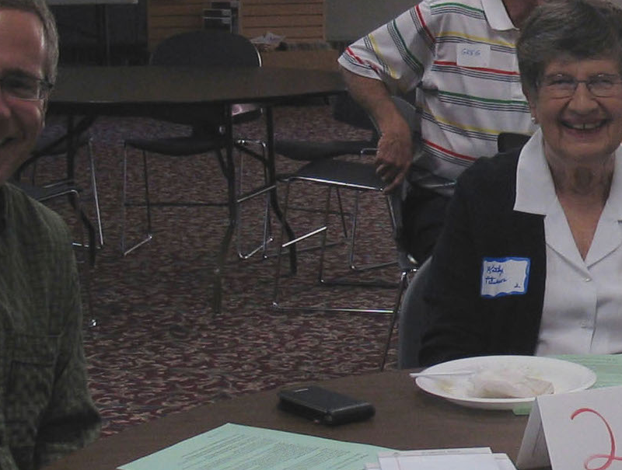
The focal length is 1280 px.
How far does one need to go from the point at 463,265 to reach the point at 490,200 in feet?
0.38

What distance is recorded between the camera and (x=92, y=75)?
207 inches

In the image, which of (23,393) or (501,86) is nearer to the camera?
(23,393)

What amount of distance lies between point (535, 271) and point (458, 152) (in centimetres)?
165

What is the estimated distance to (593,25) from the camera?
2137 mm

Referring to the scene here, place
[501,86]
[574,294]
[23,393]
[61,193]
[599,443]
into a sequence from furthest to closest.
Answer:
1. [61,193]
2. [501,86]
3. [574,294]
4. [23,393]
5. [599,443]

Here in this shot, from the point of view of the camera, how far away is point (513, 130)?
12.0 feet

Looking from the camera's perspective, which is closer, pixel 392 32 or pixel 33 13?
pixel 33 13

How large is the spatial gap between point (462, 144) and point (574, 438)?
239 centimetres

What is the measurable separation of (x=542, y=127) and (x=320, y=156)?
313cm

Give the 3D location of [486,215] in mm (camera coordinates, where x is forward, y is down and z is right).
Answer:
(2107, -32, 290)

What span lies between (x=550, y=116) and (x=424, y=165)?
161cm

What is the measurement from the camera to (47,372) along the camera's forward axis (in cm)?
163

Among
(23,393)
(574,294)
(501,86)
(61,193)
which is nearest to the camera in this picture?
(23,393)

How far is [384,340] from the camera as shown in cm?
447

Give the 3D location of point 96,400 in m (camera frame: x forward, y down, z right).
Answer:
(3.81, 0.49, -0.64)

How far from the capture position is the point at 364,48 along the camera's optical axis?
12.8ft

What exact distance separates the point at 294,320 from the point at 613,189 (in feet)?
8.89

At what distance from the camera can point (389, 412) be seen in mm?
1581

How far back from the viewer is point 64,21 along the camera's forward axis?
34.2 ft

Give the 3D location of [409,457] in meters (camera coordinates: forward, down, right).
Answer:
(1.37, 0.24, 0.11)

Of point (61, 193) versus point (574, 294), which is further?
point (61, 193)

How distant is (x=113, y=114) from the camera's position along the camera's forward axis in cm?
444
